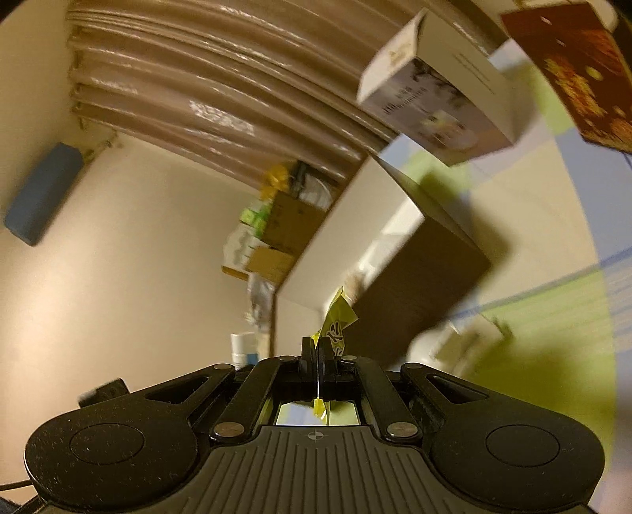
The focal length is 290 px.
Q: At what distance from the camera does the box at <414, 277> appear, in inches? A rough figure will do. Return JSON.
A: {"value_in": 11}
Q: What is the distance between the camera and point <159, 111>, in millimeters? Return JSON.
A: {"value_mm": 1408}
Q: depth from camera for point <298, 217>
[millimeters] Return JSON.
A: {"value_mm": 1510}
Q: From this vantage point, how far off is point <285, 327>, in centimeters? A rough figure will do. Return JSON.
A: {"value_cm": 54}
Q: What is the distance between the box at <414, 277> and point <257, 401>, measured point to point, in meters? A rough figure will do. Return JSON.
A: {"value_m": 0.25}
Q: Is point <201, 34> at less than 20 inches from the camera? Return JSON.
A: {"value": false}
